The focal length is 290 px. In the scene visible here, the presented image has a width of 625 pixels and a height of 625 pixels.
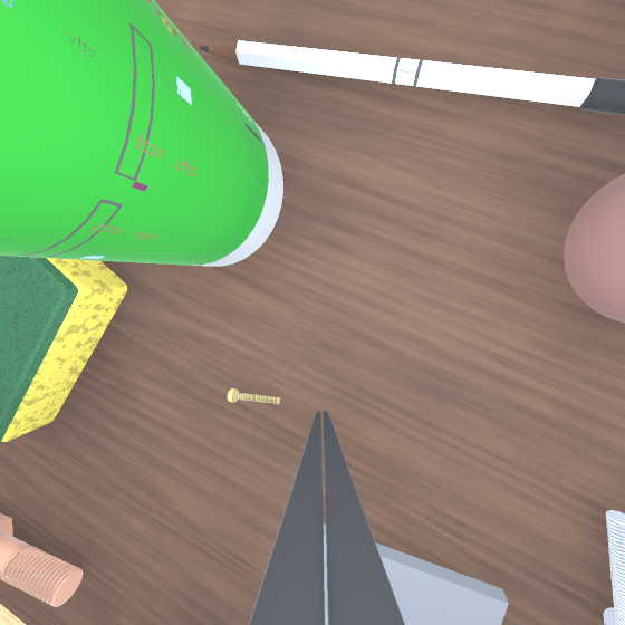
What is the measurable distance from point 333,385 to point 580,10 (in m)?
0.141

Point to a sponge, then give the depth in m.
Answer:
(48, 333), 0.113 m

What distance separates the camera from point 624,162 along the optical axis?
0.086 meters

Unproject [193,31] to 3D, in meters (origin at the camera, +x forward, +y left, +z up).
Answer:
(0.112, 0.046, 0.110)

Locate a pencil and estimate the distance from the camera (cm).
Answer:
[433,75], 8.9 cm

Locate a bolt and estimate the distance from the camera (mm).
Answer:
[253,397], 121 mm

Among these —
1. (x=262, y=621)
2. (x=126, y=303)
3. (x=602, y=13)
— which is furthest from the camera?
(x=126, y=303)

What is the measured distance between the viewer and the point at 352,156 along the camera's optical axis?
0.342ft

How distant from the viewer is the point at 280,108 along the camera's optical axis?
0.354 feet

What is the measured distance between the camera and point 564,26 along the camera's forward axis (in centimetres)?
8.5

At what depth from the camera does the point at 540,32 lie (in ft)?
0.285

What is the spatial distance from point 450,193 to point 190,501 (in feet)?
0.581

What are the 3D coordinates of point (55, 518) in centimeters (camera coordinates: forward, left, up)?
(16.8, 15.0, -12.0)

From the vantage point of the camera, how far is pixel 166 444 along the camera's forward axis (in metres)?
0.141

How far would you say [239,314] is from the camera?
123 millimetres

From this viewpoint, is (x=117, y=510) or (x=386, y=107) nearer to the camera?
(x=386, y=107)

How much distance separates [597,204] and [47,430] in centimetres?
25.9

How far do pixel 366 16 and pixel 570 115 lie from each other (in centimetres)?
7.3

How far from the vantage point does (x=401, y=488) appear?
0.378 feet

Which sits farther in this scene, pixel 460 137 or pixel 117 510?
pixel 117 510
